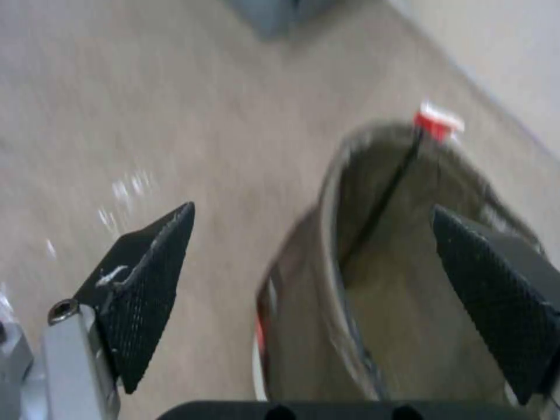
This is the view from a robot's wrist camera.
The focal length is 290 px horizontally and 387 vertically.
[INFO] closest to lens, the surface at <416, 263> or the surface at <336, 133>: the surface at <416, 263>
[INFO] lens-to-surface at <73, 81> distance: 462 millimeters
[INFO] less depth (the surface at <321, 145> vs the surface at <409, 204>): the surface at <409, 204>
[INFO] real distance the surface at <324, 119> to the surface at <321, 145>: 72 millimeters
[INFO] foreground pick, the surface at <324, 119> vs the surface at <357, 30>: the surface at <324, 119>
